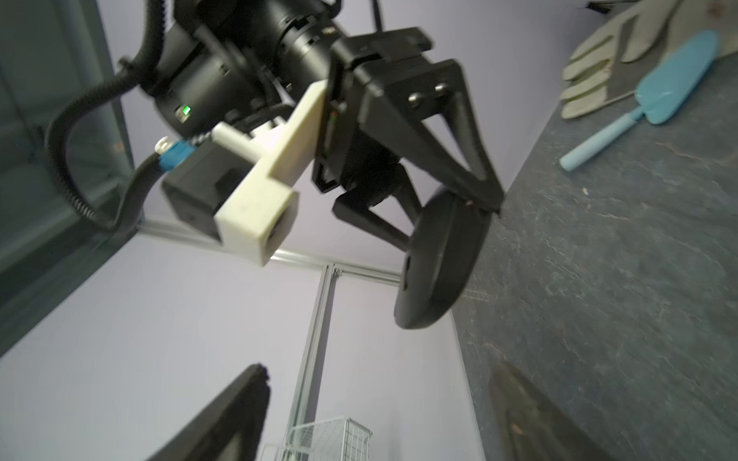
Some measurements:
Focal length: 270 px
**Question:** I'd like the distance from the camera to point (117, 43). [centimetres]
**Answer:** Around 56.4 cm.

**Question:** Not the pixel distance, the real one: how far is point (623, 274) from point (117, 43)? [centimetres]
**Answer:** Around 97.5 cm.

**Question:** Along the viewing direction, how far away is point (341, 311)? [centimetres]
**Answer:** Around 76.1 cm.

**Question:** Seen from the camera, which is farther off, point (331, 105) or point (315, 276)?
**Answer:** Point (315, 276).

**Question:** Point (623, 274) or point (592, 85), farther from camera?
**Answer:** Point (592, 85).

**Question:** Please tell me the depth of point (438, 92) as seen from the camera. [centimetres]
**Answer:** Around 13.3 cm.

